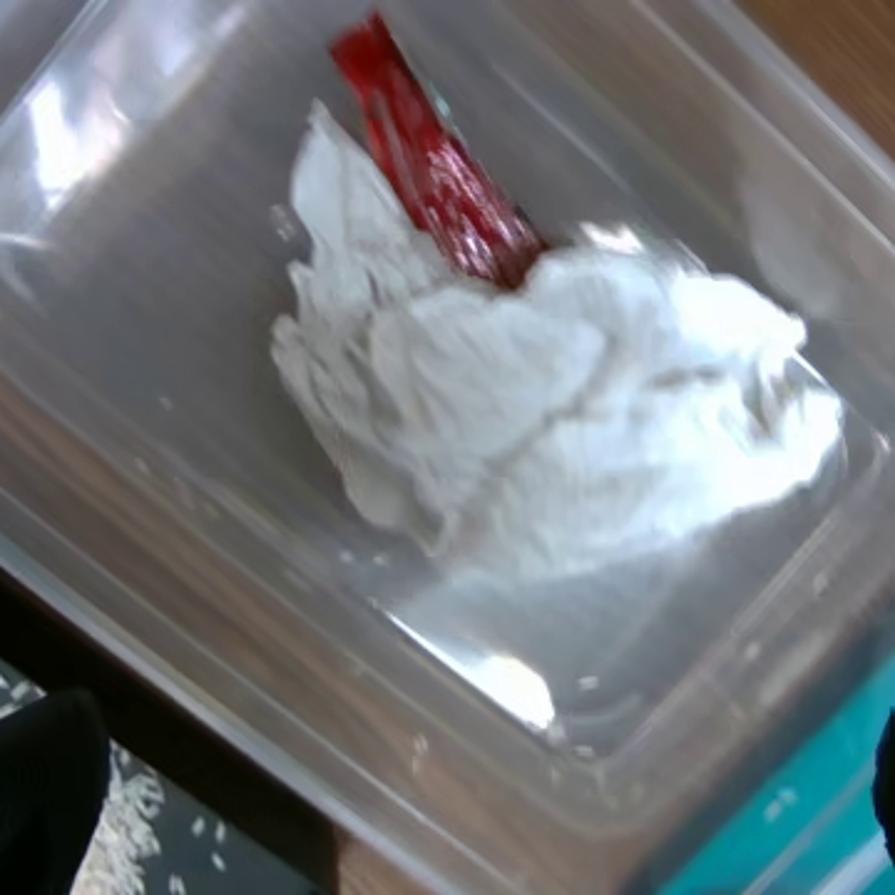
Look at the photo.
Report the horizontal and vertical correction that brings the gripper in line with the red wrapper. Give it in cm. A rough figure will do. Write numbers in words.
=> left by one centimetre; up by three centimetres
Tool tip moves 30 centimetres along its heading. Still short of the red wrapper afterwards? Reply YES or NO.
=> NO
